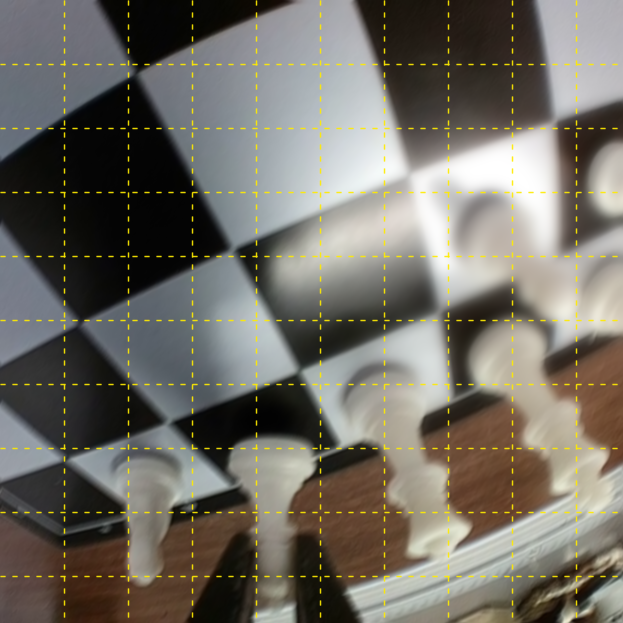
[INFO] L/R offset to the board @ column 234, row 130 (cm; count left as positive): 0.6
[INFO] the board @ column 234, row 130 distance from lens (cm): 5.9
